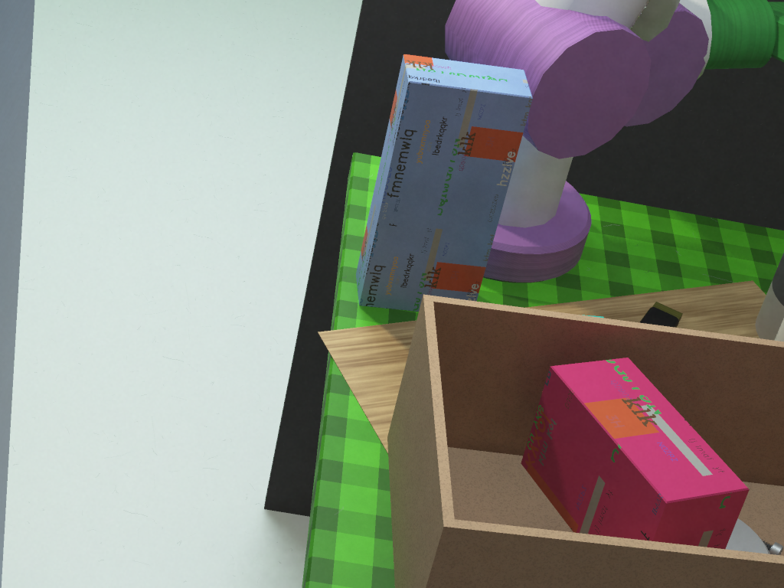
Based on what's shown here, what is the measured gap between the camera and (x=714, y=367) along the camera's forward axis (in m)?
0.99

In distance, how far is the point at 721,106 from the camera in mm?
1498

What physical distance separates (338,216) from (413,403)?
2.206ft

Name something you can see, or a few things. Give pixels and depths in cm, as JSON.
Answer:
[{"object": "box", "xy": [441, 181], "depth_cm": 107.2}]

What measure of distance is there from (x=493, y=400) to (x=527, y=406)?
2.3 cm

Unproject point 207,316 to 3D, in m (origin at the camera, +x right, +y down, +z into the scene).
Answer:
(-0.254, 0.031, 2.114)

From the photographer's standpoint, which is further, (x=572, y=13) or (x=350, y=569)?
(x=572, y=13)

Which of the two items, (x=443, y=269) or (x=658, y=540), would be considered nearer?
(x=658, y=540)

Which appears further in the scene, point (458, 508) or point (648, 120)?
point (648, 120)

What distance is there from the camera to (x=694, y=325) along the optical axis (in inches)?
47.02

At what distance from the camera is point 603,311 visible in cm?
118.6

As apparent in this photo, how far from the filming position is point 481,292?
1177 millimetres

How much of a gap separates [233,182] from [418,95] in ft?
4.57

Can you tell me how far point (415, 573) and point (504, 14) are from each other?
450 millimetres

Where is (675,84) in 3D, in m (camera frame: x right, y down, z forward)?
(0.237, -0.175, 1.285)

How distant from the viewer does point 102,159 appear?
2376 mm

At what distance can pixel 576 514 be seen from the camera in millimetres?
918

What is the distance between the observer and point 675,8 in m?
1.22
